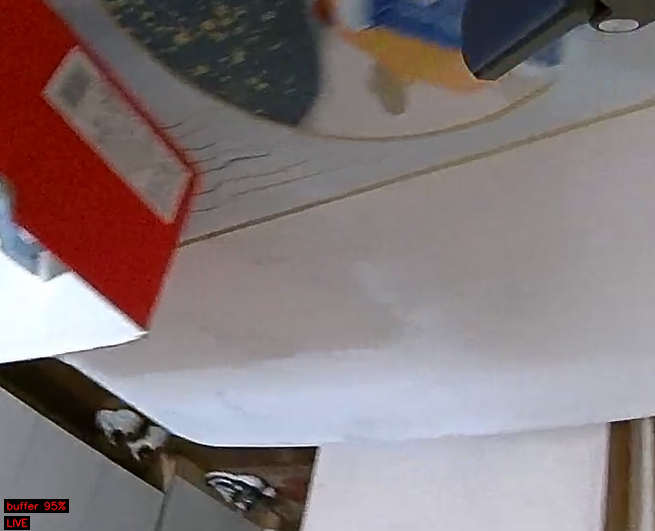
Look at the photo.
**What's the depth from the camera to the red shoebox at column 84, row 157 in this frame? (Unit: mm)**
337mm

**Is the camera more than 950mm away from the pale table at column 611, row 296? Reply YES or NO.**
NO

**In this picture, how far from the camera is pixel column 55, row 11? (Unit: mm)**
338mm

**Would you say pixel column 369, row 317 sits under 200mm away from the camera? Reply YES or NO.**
NO

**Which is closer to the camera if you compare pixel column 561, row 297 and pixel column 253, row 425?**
pixel column 561, row 297

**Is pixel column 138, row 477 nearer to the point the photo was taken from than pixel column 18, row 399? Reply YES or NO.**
NO

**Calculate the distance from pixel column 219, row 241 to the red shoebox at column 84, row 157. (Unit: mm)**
144mm

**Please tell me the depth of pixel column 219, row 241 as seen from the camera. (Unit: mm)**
469mm

